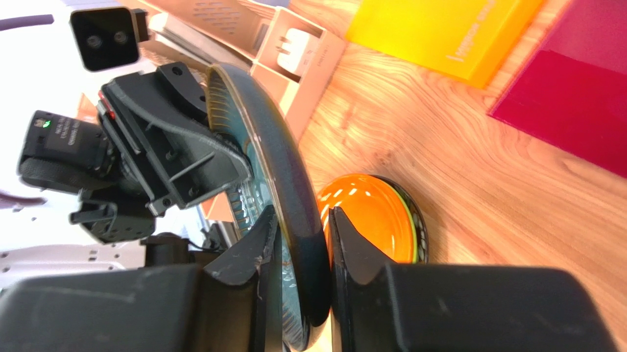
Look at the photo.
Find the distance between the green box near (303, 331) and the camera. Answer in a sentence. I can't tell, because I don't see any green box.
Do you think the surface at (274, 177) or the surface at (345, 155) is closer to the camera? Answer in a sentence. Pretty sure it's the surface at (274, 177).
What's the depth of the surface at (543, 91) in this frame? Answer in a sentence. Its depth is about 9.7 inches.
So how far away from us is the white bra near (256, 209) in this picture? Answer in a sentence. I don't see the white bra anywhere in the frame.
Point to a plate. (283, 172)
